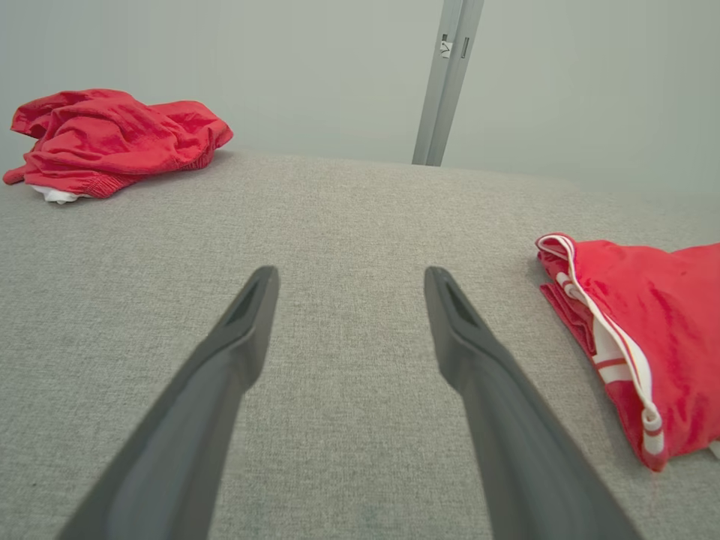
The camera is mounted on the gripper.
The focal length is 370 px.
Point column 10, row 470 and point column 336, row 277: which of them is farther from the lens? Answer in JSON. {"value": "point column 336, row 277"}
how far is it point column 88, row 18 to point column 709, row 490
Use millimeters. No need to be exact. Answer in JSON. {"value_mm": 962}
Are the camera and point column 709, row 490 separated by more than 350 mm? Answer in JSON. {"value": false}
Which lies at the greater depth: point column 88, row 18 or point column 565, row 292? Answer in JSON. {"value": "point column 88, row 18"}
